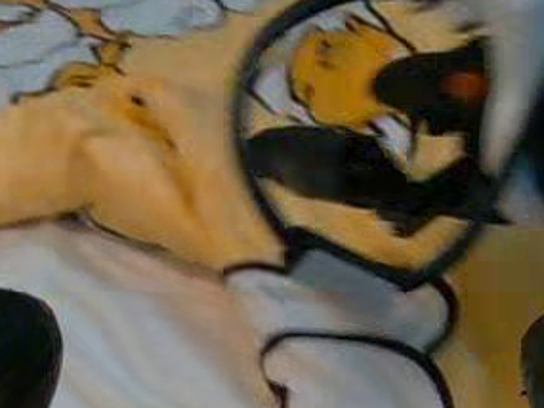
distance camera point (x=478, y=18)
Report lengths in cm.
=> 23.8cm
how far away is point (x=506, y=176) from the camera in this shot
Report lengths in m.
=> 0.247m
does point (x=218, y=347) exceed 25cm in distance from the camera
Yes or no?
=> yes
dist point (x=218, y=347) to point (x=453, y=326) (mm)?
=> 114mm
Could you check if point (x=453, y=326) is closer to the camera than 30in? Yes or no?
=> yes
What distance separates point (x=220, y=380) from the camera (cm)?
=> 36.3cm
